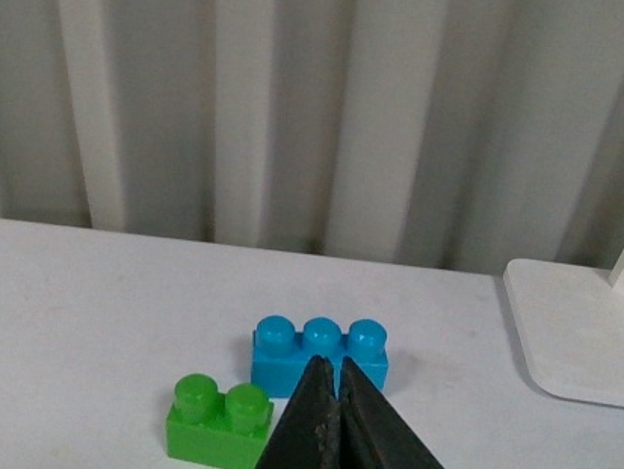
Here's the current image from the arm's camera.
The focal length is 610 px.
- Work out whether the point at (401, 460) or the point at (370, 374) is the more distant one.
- The point at (370, 374).
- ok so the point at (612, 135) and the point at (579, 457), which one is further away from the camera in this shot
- The point at (612, 135).
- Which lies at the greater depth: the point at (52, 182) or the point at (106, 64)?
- The point at (52, 182).
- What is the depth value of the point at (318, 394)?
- 3.3 inches.
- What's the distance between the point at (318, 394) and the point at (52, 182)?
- 25.8 inches.
